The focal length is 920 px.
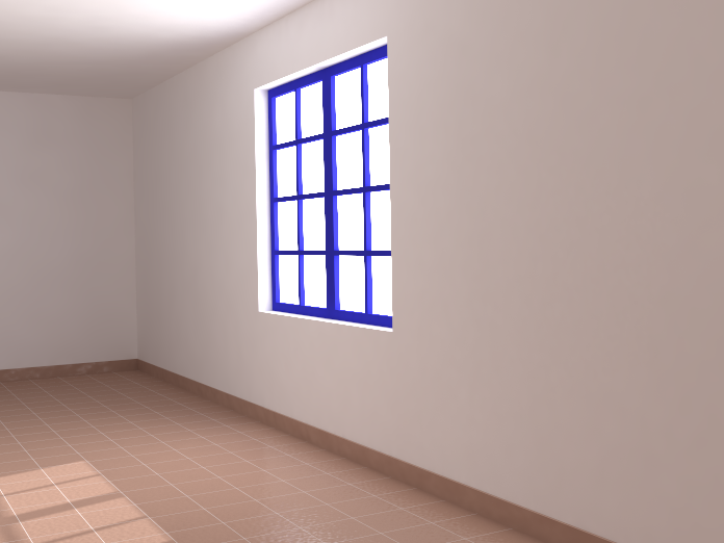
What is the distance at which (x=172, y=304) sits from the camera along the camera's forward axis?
301 inches

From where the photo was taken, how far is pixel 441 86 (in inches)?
159

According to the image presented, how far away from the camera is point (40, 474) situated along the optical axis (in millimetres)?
4755

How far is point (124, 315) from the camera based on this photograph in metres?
8.58

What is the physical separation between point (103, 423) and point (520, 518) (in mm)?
3344

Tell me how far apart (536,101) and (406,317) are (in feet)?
4.35

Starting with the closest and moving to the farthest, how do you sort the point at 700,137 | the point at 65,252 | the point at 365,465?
1. the point at 700,137
2. the point at 365,465
3. the point at 65,252

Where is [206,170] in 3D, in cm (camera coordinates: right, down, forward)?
(-114, -75, 680)

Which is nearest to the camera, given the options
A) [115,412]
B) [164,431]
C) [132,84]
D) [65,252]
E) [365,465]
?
[365,465]

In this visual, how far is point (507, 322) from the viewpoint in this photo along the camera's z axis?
367 centimetres

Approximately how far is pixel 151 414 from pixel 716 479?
4.37 metres

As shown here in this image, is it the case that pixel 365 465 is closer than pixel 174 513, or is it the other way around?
pixel 174 513

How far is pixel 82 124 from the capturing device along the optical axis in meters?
8.36

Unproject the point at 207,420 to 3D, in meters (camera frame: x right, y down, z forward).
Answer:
(-1.00, 0.97, 6.07)

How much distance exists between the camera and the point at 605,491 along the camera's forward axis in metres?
3.21

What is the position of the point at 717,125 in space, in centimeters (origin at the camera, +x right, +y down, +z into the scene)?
(107, -44, 272)

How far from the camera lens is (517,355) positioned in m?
3.62

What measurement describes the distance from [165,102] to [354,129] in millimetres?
3161

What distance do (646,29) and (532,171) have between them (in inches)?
28.7

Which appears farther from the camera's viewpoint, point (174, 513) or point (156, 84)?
point (156, 84)

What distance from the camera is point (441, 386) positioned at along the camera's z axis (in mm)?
4109

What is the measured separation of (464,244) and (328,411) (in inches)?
64.2

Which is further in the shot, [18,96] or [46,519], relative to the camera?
[18,96]
